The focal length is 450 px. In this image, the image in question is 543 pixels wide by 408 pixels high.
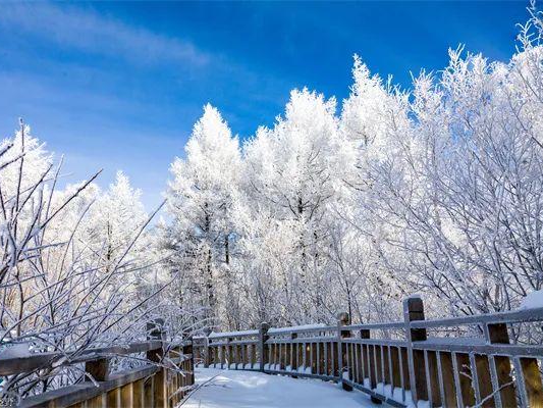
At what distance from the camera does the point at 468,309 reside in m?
5.46

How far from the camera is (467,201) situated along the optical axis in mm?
4560

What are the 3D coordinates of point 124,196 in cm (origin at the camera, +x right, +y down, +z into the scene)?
(-740, -39, 2252)

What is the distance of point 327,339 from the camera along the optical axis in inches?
316

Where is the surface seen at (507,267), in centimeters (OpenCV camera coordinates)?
(229, 62, 442)

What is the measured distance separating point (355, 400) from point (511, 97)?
437 centimetres

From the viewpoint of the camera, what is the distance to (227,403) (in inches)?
223

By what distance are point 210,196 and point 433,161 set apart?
16.1 m

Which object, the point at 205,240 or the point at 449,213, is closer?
the point at 449,213

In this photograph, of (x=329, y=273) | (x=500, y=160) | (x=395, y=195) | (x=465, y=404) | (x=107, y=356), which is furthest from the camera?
(x=329, y=273)

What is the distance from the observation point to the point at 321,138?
60.8 feet

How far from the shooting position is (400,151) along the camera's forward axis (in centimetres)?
587

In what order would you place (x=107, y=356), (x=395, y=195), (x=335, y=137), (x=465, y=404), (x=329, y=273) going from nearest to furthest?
(x=107, y=356) → (x=465, y=404) → (x=395, y=195) → (x=329, y=273) → (x=335, y=137)

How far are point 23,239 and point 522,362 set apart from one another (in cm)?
260

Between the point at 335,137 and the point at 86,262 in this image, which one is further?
the point at 335,137

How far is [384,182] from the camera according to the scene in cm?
544

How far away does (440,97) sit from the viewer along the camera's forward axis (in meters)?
5.53

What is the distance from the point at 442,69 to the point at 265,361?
25.2 feet

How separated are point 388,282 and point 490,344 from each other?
26.8ft

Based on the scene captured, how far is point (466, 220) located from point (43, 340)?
4.08 meters

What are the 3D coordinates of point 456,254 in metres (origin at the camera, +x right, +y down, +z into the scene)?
(1.90, 0.52, 4.67)

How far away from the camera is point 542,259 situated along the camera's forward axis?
4348mm

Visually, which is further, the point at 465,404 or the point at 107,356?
the point at 465,404
